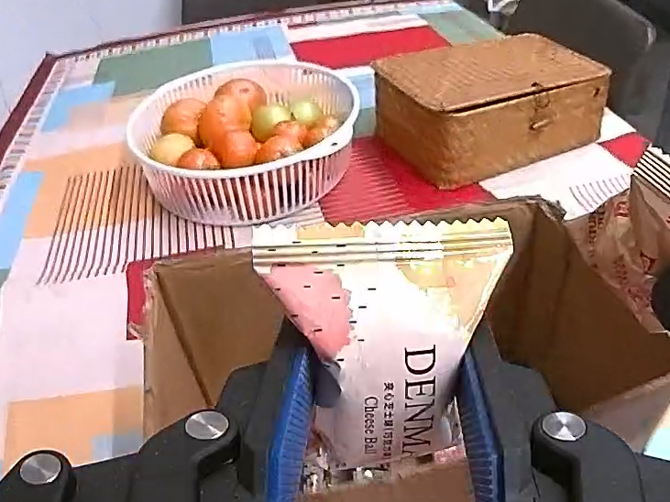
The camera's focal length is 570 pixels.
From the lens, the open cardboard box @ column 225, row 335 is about 31 cm away.
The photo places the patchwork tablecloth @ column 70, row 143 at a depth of 69 cm.
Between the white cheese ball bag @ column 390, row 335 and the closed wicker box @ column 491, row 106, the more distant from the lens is the closed wicker box.
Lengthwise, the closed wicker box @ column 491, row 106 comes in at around 28 cm.
